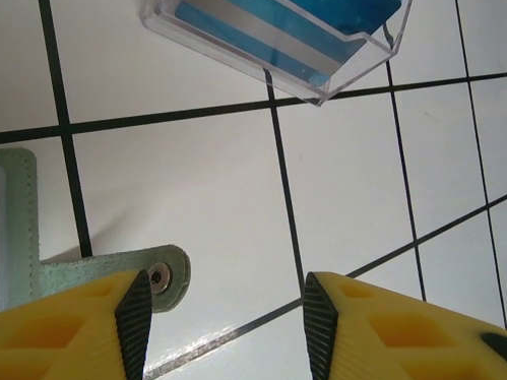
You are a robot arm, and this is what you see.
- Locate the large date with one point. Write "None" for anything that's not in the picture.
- None
